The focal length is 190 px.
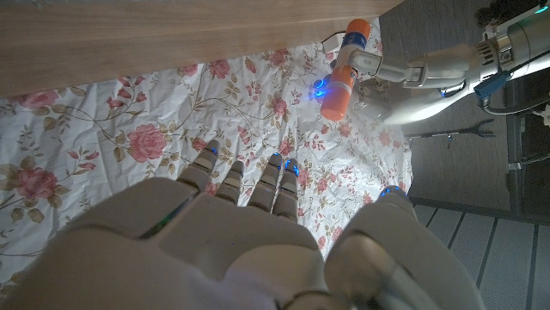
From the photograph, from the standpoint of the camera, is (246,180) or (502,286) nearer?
(246,180)

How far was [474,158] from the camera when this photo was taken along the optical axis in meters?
1.558

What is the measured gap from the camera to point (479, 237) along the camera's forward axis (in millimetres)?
1512

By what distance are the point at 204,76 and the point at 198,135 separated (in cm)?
15.4

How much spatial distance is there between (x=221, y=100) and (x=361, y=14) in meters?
0.515

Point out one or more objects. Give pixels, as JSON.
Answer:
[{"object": "glue stick", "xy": [339, 82]}]

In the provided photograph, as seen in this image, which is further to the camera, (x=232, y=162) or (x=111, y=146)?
(x=232, y=162)

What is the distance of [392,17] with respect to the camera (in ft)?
5.264

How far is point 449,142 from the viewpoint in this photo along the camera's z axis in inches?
64.75

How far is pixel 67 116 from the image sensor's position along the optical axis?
387mm

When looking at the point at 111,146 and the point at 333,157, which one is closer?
the point at 111,146

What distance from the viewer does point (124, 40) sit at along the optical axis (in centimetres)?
30.7

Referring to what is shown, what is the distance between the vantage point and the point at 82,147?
0.402 meters

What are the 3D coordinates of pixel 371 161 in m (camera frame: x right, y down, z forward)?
(0.429, -0.002, 0.883)

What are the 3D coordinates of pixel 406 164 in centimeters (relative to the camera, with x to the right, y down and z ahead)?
(70.1, 1.5, 104.8)

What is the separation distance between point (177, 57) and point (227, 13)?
0.550ft

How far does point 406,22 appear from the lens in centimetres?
155.5

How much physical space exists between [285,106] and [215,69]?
9.33 inches
